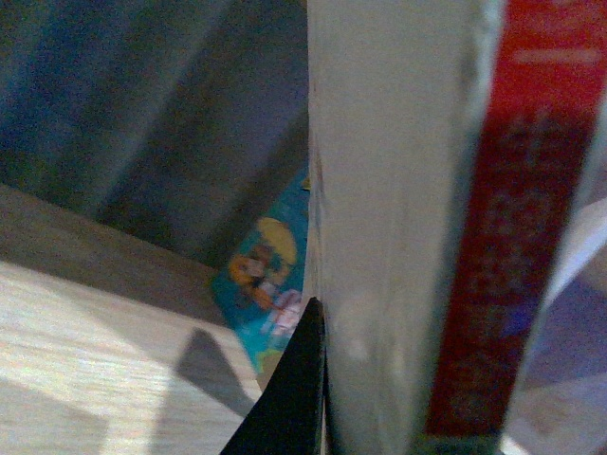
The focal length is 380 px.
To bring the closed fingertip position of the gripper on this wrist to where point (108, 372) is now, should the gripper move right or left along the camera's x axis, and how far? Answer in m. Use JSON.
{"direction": "left", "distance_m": 0.142}

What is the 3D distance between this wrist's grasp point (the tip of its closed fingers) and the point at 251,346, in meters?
0.30

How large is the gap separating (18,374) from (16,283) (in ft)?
0.28

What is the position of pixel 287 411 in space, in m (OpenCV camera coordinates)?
(-0.003, 0.030, 0.062)

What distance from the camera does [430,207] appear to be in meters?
0.06

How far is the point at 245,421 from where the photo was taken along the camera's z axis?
0.06m

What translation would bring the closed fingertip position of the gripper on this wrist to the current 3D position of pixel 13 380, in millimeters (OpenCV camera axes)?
(-173, 63, 111)

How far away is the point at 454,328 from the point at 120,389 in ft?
0.86

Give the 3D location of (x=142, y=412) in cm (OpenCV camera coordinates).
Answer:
(-10.6, 11.9, 24.7)

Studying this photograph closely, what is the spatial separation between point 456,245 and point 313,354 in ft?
0.12

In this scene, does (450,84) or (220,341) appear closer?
(450,84)

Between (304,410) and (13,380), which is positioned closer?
(304,410)

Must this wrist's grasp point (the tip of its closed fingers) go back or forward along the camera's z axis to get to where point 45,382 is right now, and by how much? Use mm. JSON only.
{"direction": "forward", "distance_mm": 121}

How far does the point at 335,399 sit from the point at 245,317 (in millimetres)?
331

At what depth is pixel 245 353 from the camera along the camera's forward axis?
0.38 metres

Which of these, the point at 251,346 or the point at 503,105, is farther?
the point at 251,346

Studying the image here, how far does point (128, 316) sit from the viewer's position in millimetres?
321

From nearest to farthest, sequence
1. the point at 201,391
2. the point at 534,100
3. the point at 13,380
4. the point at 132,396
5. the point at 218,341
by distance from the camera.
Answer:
the point at 534,100
the point at 13,380
the point at 132,396
the point at 201,391
the point at 218,341

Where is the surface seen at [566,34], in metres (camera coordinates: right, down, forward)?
(0.029, -0.022, 0.041)

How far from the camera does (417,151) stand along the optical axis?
5.8cm

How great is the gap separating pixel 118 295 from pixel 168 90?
0.892 feet

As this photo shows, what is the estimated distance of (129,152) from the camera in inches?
19.12

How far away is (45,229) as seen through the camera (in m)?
0.35

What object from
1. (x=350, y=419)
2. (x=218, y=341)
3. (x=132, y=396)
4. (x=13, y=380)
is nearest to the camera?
(x=350, y=419)

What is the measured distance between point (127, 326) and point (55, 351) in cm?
6.5

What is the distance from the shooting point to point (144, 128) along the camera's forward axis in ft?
1.58

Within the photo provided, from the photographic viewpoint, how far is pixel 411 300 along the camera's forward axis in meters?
0.06
